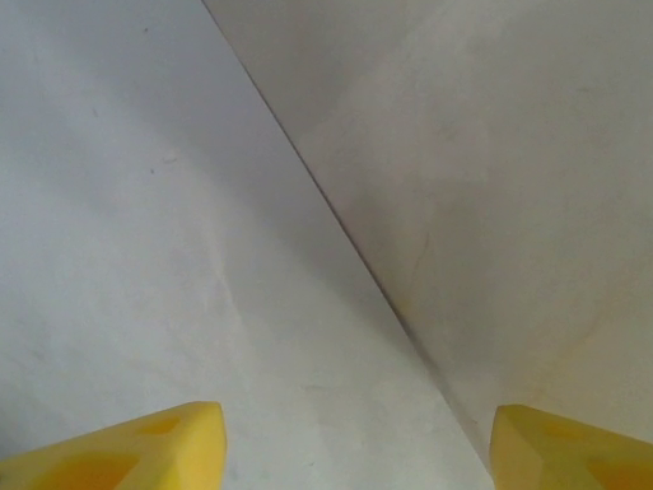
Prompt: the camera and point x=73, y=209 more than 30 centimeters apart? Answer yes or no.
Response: no

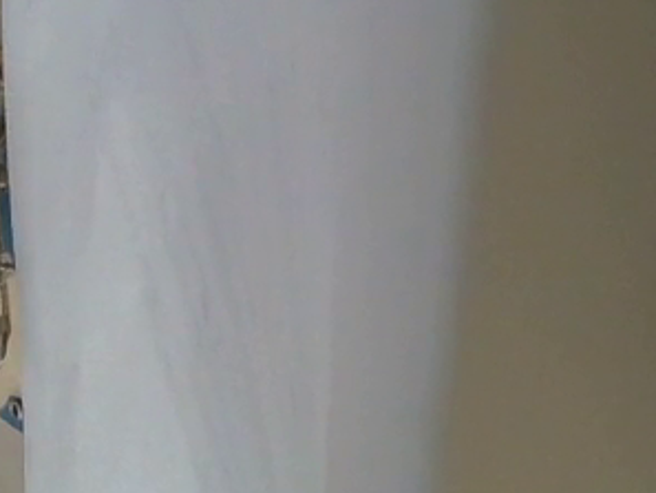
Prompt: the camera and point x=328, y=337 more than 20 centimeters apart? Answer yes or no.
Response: no

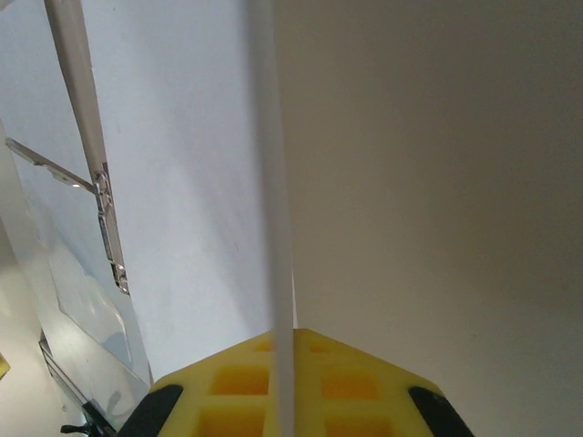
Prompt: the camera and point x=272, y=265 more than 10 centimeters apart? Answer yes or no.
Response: yes

